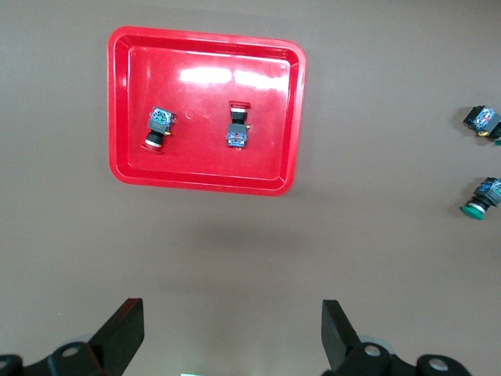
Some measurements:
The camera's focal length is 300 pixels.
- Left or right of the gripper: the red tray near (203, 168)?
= left
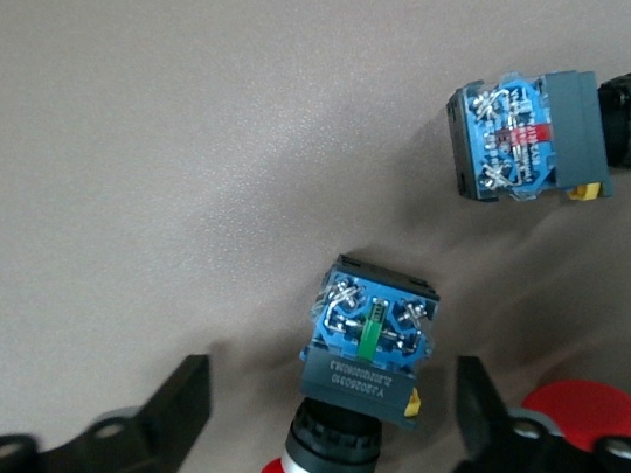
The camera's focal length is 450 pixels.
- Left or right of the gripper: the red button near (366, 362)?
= right
